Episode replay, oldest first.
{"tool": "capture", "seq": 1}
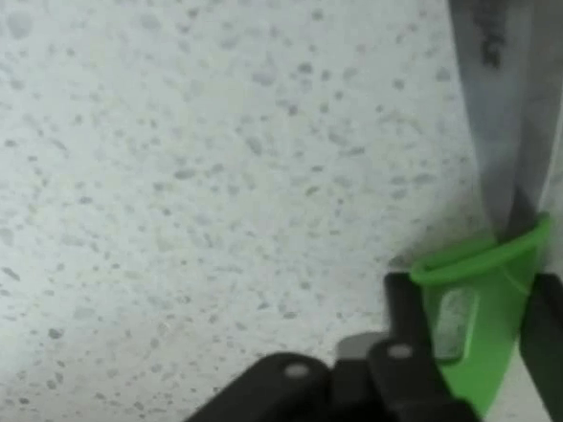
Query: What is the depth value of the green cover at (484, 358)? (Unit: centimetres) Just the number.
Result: 16.8
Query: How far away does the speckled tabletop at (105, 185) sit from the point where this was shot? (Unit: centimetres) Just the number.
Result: 15.2
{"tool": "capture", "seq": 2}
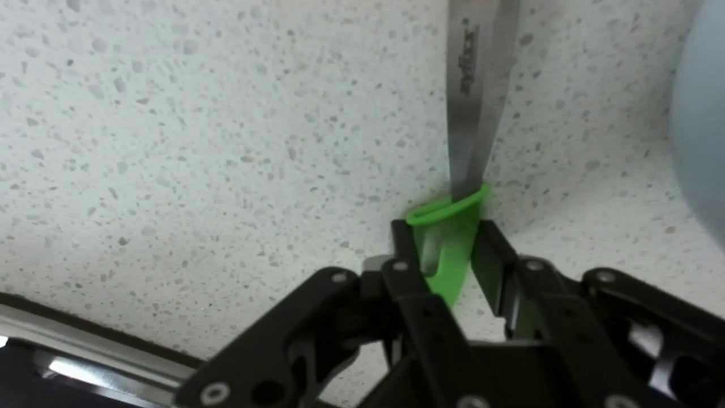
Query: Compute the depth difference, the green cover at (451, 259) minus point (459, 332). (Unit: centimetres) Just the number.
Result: 7.5
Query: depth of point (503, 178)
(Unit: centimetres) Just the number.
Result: 16.1
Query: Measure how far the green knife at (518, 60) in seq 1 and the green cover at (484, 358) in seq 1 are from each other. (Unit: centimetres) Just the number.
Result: 7.6
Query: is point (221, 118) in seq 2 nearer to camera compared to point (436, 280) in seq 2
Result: Yes.
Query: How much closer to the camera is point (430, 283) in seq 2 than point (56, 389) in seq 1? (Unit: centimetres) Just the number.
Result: 3.1
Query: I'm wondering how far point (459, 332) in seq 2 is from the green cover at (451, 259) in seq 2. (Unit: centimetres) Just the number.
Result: 7.7
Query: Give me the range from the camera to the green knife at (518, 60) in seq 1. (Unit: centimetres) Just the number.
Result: 12.9
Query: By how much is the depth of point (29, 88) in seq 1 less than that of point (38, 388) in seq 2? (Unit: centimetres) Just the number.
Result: 3.0
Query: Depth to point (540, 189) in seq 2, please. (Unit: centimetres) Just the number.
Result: 16.4
